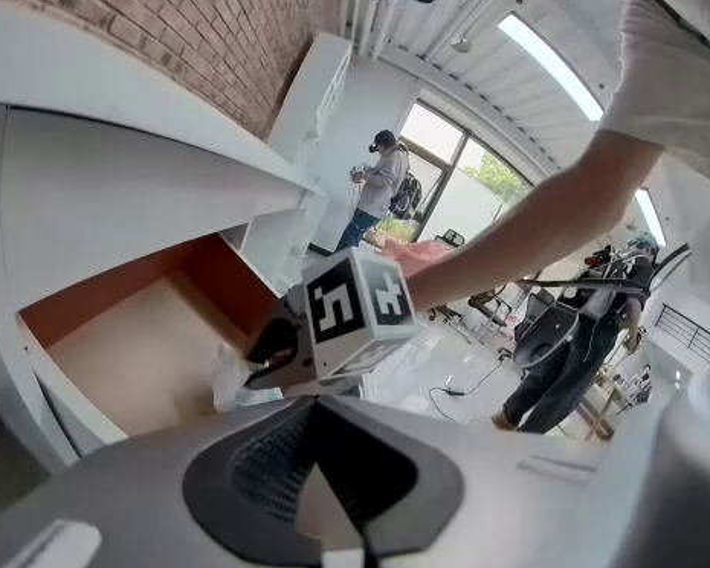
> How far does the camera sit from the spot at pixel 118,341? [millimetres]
Roughly 165 millimetres from the viewpoint.
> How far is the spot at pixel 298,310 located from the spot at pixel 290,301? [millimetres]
Roughly 14 millimetres in a straight line.
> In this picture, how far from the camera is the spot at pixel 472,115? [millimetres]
Depth: 2696 millimetres.
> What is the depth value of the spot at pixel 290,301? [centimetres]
About 22.6 centimetres from the camera.
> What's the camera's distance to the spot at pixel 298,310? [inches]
Its depth is about 8.6 inches.
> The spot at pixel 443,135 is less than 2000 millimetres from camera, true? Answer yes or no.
No.
